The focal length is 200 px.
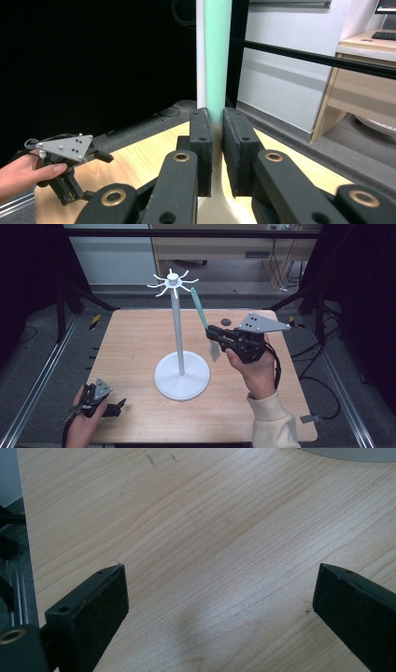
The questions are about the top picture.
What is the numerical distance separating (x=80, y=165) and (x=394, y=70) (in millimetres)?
1162

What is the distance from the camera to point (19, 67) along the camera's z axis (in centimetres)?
110.3

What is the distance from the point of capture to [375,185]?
3.815ft

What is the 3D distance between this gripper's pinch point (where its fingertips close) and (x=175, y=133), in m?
0.554

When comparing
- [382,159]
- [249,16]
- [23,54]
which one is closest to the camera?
[23,54]

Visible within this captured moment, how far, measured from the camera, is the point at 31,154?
14.52 inches

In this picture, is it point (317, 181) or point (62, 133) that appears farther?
point (62, 133)

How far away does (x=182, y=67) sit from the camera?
184.1 cm

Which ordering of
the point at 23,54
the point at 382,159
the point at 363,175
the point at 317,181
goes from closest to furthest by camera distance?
the point at 317,181
the point at 23,54
the point at 363,175
the point at 382,159

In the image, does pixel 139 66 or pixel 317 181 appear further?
pixel 139 66

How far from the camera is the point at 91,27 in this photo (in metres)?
1.245

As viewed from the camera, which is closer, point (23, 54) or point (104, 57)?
point (23, 54)

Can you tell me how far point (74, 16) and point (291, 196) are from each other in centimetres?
145.8

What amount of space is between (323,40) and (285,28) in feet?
0.929

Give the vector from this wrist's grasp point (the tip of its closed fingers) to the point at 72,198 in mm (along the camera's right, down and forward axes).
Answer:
(-241, 154, 260)

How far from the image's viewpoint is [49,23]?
3.646ft

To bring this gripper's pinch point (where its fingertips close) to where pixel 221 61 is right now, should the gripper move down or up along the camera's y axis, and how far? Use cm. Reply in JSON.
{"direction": "up", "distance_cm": 2.8}

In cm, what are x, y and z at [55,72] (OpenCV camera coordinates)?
(-85.9, -23.9, 121.9)

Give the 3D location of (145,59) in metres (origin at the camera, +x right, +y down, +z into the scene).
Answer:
(-0.407, -0.401, 1.577)

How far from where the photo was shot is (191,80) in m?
1.979

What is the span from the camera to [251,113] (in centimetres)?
194.2

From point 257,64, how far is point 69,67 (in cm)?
139.8

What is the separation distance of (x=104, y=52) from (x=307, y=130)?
1.564 meters

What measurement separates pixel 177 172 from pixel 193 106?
2010 mm

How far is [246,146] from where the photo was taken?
7.4 cm

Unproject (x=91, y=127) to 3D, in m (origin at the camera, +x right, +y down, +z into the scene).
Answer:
(-0.793, 0.117, 1.506)

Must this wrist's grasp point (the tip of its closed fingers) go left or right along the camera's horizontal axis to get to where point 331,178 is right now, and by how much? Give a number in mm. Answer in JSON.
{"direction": "right", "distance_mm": 306}
